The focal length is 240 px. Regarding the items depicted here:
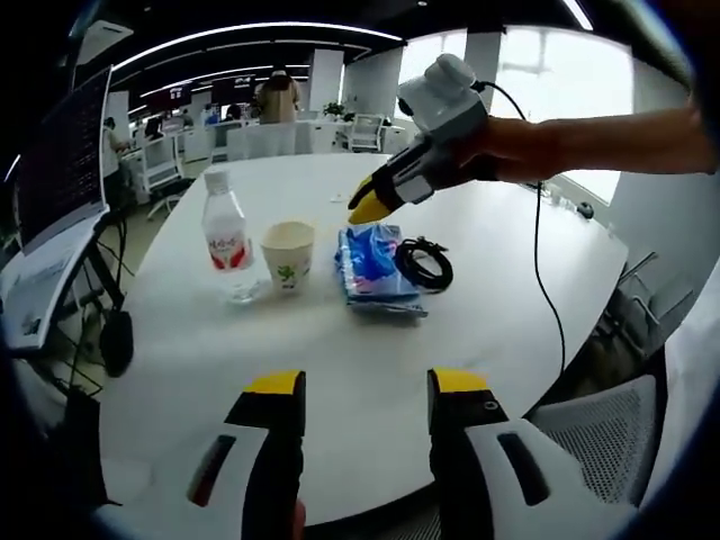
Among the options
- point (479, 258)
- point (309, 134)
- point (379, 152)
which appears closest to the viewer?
point (479, 258)

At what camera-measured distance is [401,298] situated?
0.990ft

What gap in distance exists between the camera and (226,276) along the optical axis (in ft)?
0.81

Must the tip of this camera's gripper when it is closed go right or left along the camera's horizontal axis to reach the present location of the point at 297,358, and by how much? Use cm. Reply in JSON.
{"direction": "left", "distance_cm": 7.2}

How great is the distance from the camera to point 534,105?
5.720 feet

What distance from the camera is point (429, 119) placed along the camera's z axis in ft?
0.56

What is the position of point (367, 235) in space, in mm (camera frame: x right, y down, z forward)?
(1, -51, 368)

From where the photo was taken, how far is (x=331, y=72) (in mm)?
3929

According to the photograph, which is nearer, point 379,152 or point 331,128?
point 331,128

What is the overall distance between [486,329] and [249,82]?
3751 mm

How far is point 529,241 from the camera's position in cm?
54.7

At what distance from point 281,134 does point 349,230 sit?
3.046ft

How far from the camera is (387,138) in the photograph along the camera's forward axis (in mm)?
3225

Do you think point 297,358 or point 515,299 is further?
point 515,299

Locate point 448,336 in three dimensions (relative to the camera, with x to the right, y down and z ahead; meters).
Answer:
(0.104, 0.087, 0.281)

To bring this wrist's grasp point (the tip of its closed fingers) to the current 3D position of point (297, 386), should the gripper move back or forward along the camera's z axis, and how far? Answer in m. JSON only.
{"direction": "back", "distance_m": 0.035}

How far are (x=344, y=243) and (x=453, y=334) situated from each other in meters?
0.20

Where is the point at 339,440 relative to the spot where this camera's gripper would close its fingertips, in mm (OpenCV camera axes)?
(-22, 104, 48)

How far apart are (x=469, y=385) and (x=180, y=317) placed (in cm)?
33.6

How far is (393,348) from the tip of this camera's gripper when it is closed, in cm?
14.7

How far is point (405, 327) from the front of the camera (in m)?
0.29

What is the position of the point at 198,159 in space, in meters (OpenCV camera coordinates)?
(-3.224, -2.096, 3.354)

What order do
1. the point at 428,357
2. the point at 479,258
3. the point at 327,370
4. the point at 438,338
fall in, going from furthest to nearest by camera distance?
the point at 479,258, the point at 438,338, the point at 428,357, the point at 327,370

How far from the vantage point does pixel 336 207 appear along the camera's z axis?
0.54 m

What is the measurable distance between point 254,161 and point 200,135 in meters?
3.70

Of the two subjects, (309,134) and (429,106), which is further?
(309,134)

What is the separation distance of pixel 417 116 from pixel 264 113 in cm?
278.4
